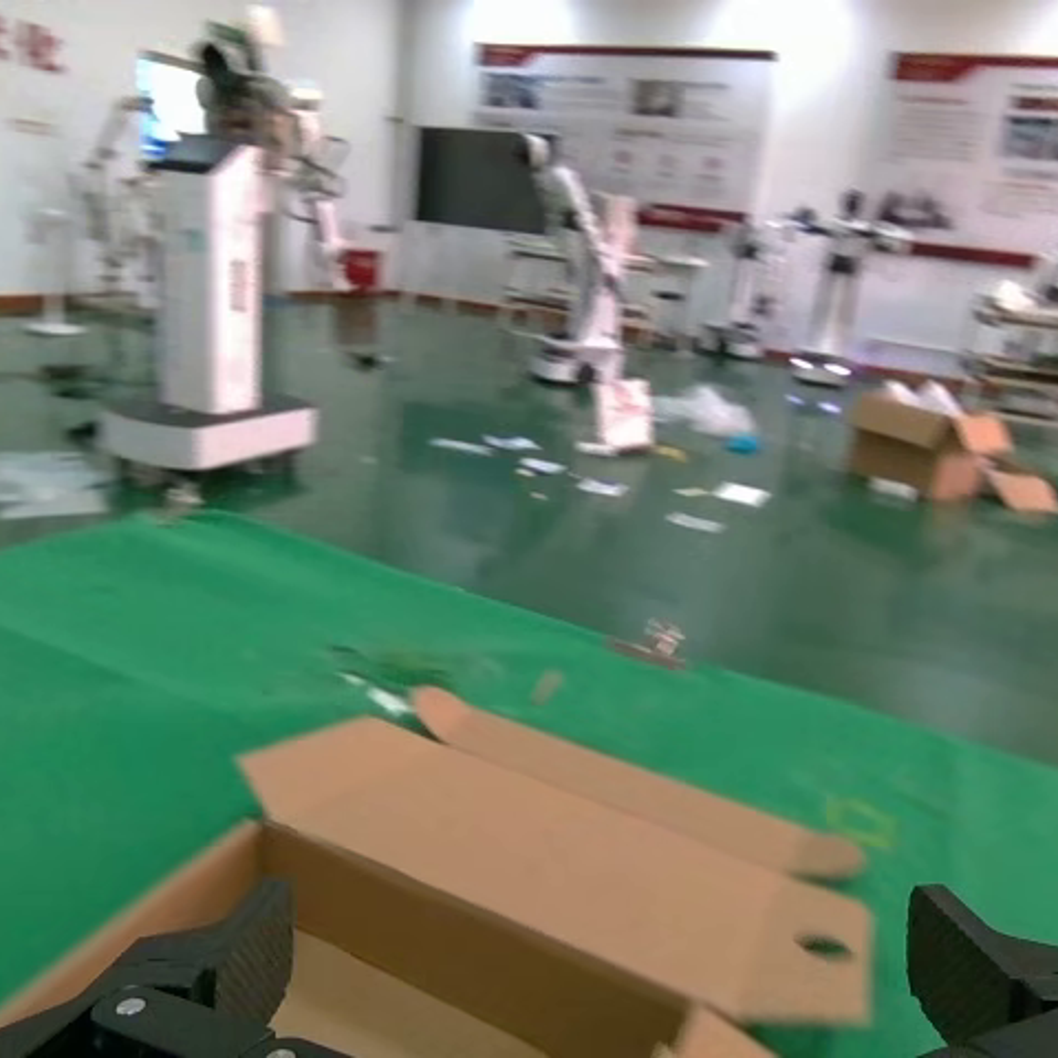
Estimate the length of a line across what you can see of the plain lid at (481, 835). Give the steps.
True span ≈ 32.2 cm
Endpoints: (263, 750), (866, 987)
Apparent span = √((866 − 263)² + (987 − 750)²) = 648 px
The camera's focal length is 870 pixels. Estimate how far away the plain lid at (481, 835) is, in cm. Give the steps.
Depth = focal length × true span ÷ apparent span = 870 × 32.2 ÷ 648 = 43.2 cm
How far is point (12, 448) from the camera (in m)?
3.262
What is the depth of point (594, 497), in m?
3.595
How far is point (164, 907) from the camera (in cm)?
36.3
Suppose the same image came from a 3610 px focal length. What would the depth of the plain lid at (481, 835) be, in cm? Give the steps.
Depth = focal length × true span ÷ apparent span = 3610 × 32.2 ÷ 648 = 179.4 cm
